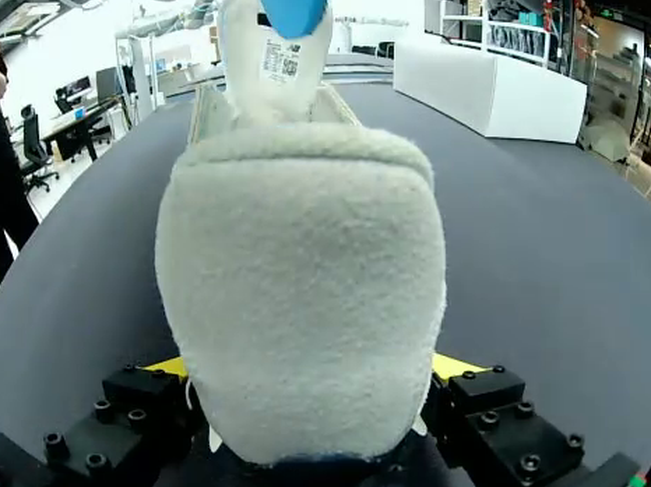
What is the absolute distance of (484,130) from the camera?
402 mm

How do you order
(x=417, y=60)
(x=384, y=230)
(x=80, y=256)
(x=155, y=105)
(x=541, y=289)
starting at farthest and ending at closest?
(x=155, y=105)
(x=417, y=60)
(x=80, y=256)
(x=541, y=289)
(x=384, y=230)

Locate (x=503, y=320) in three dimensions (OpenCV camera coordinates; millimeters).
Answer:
(110, 47, 153)

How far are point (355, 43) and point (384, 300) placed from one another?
13.909 ft

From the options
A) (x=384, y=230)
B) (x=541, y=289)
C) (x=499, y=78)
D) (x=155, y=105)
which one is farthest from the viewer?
(x=155, y=105)

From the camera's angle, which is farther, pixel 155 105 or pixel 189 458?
pixel 155 105

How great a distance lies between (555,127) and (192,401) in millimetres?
654

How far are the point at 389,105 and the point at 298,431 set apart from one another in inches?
23.35

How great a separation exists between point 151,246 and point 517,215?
1.088 feet

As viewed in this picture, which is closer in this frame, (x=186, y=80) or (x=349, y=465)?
(x=349, y=465)

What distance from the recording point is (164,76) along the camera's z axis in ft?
10.29

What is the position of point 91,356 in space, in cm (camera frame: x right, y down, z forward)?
(-14.8, 7.2, 13.2)

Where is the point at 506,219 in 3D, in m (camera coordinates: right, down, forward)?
(0.166, -0.022, 0.232)

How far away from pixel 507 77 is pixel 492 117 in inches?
2.96

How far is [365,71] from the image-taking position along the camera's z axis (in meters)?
1.05

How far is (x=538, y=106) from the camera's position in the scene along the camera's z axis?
37.3 cm

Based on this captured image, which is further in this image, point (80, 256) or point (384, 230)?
point (80, 256)

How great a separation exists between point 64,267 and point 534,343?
1.239 feet

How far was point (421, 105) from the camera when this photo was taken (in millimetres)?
545

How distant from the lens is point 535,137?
0.42 meters

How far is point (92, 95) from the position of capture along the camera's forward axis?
3.15 metres

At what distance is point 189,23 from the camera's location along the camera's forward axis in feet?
3.79

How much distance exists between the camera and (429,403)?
0.08m
